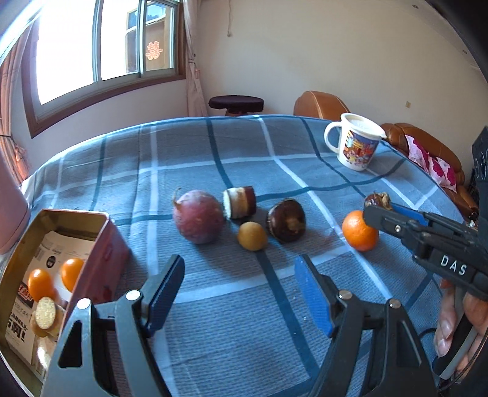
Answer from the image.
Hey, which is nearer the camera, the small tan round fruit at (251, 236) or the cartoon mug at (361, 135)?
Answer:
small tan round fruit
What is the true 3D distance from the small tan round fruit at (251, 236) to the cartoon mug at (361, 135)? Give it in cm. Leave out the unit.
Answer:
28.3
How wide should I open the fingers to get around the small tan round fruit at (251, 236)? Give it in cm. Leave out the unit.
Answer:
2.8
